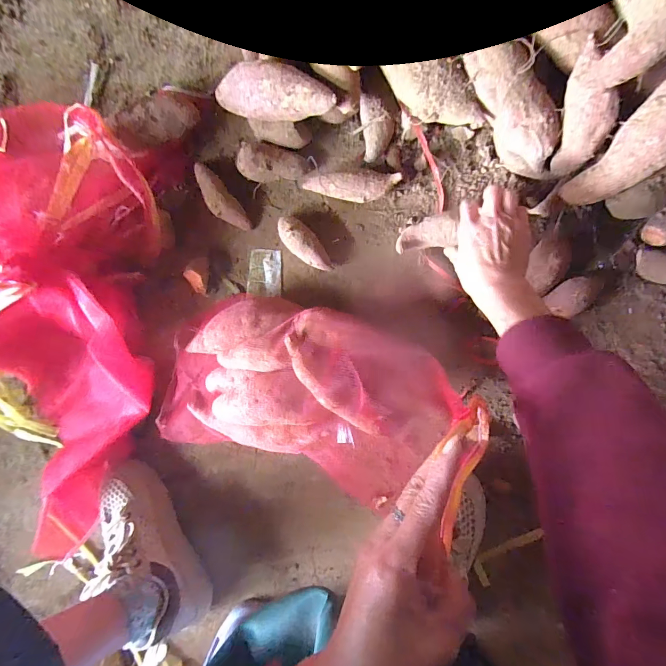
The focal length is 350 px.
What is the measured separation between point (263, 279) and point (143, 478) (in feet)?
1.070

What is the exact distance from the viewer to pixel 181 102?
480 mm

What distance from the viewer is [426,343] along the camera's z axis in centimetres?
47.8

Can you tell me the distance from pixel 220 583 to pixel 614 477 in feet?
1.696

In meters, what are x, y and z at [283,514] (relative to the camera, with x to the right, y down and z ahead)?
(-0.069, 0.253, 0.495)

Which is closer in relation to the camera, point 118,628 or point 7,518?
point 118,628

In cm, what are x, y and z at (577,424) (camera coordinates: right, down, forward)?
(14.9, 5.6, 21.6)

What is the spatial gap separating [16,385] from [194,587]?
397 mm

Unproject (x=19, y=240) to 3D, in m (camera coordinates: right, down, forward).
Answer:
(-0.405, -0.120, 0.458)

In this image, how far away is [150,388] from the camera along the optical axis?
50.2cm

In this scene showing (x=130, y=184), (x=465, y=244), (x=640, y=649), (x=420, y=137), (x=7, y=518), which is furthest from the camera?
(x=7, y=518)

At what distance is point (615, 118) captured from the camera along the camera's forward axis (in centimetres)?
35.7

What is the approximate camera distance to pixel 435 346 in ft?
1.554

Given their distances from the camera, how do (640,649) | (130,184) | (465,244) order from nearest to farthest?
(640,649)
(465,244)
(130,184)

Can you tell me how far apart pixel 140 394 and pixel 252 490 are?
20.6 centimetres

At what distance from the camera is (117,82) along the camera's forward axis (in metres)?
0.549

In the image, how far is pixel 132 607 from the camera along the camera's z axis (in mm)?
402

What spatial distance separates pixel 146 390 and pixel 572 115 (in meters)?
0.606

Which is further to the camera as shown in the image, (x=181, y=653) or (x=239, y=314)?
(x=181, y=653)

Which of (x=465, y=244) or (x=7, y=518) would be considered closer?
(x=465, y=244)

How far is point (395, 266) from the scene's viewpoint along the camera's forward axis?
0.481 m

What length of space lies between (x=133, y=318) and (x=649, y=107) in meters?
0.637

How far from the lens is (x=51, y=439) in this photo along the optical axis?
1.802 ft
